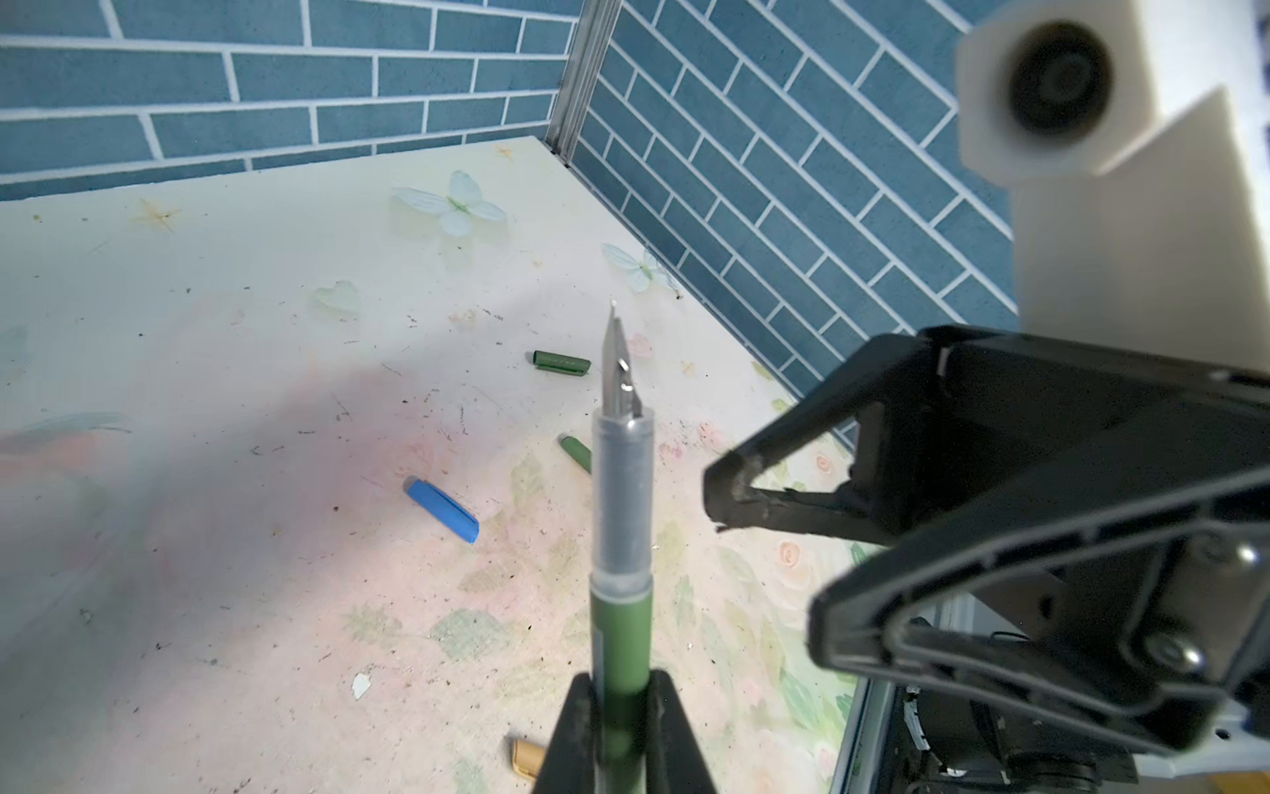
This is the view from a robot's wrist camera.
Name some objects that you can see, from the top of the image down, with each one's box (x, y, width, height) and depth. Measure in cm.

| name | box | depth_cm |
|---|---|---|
| green pen cap | [532, 351, 59, 25] | 43.3 |
| blue pen cap | [407, 480, 72, 63] | 32.4 |

